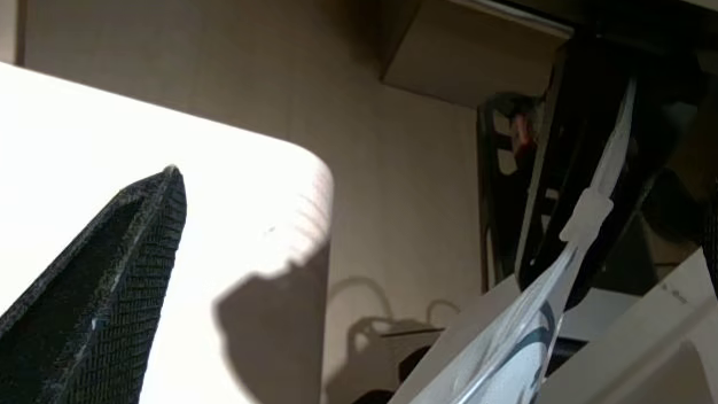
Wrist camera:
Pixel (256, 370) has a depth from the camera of 14.0 in.
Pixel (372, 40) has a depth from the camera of 74.7 in.
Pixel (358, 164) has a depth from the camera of 64.1 in.
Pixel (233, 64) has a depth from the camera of 65.3 in.
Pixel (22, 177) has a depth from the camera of 14.7 in.
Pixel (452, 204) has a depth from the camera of 65.2 in.
